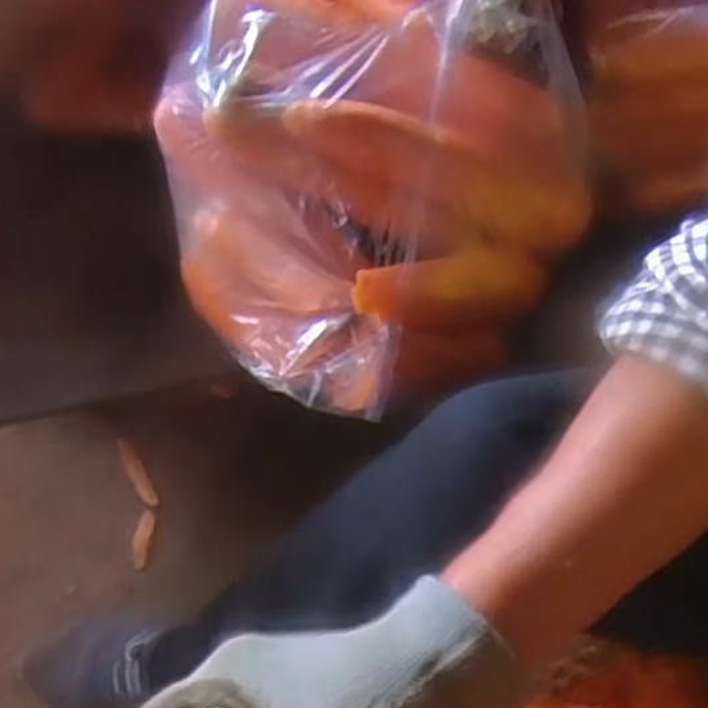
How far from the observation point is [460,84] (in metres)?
0.495

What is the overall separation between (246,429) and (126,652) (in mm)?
224

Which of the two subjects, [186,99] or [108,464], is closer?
[186,99]

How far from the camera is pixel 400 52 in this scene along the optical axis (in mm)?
497

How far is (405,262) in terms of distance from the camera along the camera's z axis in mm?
534

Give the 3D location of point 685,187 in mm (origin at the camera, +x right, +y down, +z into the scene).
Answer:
(257, -129, 653)

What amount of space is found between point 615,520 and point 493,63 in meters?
0.286

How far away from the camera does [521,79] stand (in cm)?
49.0

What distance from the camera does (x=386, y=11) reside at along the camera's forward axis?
0.559 m

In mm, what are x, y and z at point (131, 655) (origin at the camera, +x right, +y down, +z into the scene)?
(-169, 229, 695)

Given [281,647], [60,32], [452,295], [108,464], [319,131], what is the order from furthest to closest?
[108,464] → [60,32] → [452,295] → [319,131] → [281,647]

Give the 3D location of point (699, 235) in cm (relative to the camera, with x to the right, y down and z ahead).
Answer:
(14.1, -4.8, 34.6)

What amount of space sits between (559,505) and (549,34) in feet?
0.951

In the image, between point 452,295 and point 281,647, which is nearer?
point 281,647

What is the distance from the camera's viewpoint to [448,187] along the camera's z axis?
515 millimetres

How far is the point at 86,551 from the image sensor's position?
2.673 feet

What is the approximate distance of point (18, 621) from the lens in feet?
2.555

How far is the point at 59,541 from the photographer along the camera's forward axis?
2.684 feet

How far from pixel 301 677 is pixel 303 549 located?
0.241 m

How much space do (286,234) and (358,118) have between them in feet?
0.275

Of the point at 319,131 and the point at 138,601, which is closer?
the point at 319,131

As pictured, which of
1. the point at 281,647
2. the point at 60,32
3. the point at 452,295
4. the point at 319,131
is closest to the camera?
the point at 281,647

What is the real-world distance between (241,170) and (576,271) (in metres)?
0.295
